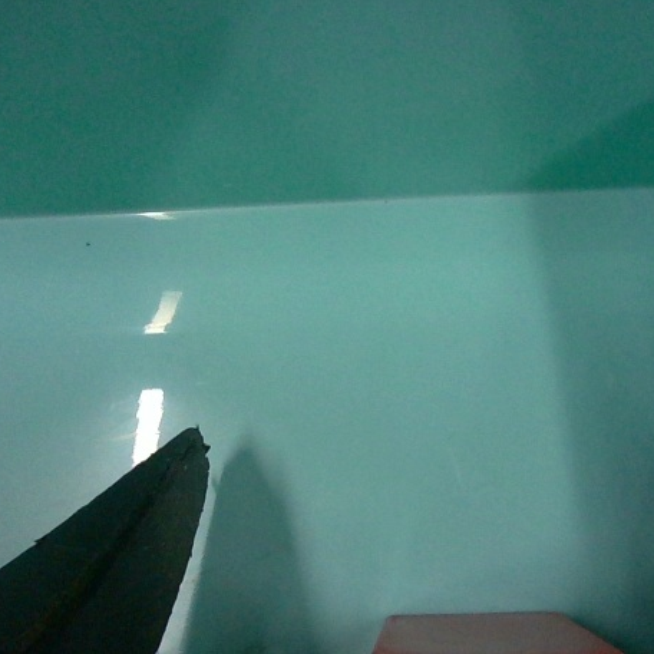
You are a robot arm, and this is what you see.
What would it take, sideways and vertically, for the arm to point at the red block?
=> Right: 0.6 centimetres, down: 1.8 centimetres.
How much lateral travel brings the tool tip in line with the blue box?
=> Left: 1.1 centimetres.
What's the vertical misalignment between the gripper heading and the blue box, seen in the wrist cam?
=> Up: 5.5 centimetres.
